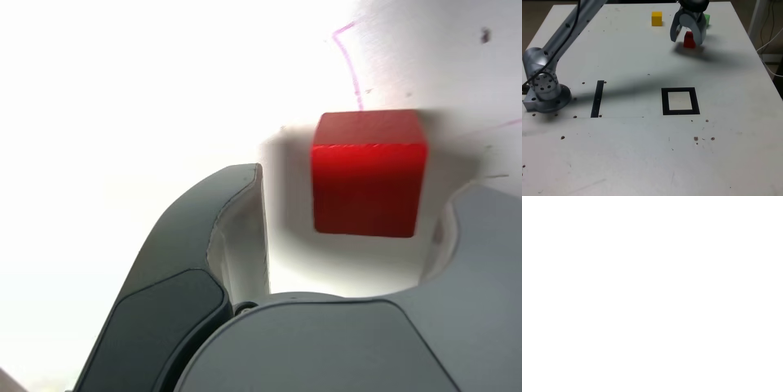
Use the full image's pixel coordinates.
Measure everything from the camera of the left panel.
<question>Find the true width of the red cube at (368, 172). Measure in metres.</question>
<answer>0.038 metres.</answer>
<question>Tell me the distance from the camera to the red cube at (368, 172). Measure in metres.</question>
<answer>0.110 metres.</answer>
